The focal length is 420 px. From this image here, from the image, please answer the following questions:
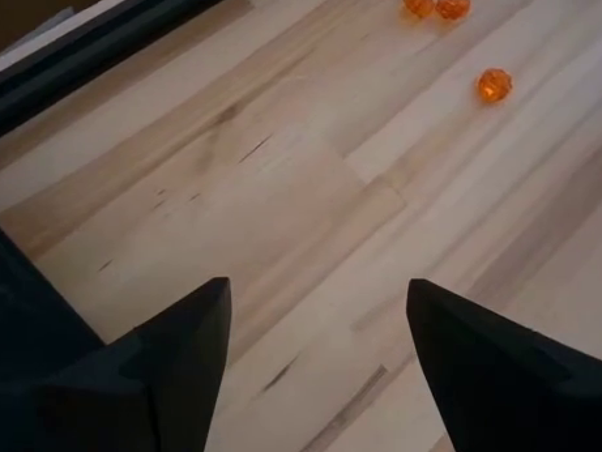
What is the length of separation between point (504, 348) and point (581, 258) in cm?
27.5

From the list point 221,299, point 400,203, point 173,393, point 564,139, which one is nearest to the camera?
point 173,393

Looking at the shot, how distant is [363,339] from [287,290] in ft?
0.174

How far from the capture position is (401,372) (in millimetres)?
249

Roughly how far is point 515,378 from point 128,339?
0.063m

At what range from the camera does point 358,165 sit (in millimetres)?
272

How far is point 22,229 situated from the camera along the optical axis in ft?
0.721

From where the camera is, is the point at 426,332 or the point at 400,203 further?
the point at 400,203

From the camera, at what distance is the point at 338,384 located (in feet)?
0.786

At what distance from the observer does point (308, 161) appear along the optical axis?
265 mm

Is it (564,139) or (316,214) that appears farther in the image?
(564,139)

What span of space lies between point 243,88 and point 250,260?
109 mm

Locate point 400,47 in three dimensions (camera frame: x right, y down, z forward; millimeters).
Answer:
(69, -125, 299)

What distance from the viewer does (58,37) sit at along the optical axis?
0.230 meters

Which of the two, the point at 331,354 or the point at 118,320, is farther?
the point at 331,354

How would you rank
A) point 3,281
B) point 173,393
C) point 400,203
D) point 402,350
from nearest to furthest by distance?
point 173,393 < point 3,281 < point 402,350 < point 400,203

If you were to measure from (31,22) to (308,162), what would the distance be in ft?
1.268

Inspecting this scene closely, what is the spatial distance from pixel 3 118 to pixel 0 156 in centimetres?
2.1

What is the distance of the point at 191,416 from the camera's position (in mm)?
75

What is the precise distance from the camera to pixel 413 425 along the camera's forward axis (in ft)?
0.800

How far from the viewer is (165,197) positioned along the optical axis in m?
0.240

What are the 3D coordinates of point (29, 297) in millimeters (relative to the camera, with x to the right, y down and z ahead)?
(-140, 37, 212)

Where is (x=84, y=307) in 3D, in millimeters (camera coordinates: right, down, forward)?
(-115, 43, 219)
